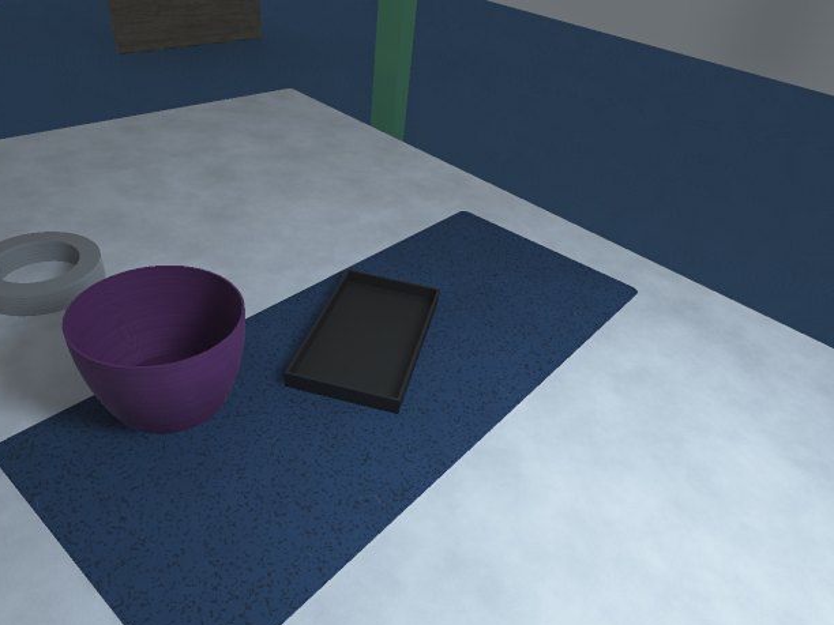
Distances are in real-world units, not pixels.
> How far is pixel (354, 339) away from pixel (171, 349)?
Approx. 6.3 in.
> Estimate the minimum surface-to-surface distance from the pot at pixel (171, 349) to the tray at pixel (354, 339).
Approx. 1.5 in.
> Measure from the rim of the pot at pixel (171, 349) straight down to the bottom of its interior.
Approx. 3.1 in.
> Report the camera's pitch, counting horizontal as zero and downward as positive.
Approx. 36 degrees.
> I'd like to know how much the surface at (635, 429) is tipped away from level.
Approx. 0 degrees.
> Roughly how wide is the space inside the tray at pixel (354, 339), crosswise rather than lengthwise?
Approx. 3.7 in.
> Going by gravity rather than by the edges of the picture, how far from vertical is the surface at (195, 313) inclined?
Approx. 12 degrees.
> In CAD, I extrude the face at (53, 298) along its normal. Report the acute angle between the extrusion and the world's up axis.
Approx. 90 degrees.
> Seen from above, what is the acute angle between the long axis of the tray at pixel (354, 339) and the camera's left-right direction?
Approx. 77 degrees.
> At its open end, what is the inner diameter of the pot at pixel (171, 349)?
Approx. 4.8 in.
